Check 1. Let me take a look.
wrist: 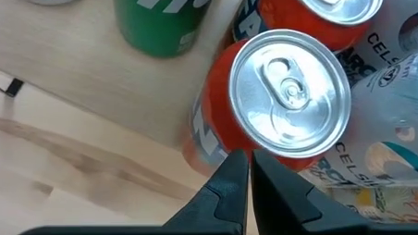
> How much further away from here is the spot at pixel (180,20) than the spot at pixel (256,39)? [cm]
approximately 5.7 cm
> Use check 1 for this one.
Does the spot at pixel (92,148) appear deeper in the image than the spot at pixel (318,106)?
yes
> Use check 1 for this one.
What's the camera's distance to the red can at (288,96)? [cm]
approximately 12.3 cm
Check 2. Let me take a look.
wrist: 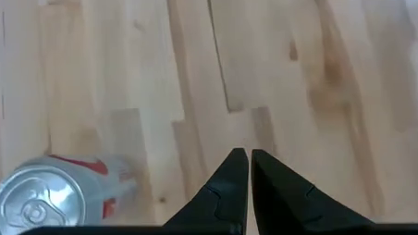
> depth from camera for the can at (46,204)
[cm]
approximately 17.5 cm
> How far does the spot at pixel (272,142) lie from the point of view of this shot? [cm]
approximately 30.9 cm
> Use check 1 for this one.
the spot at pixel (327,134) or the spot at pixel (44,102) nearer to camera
the spot at pixel (327,134)
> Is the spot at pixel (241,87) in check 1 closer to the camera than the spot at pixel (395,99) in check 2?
yes
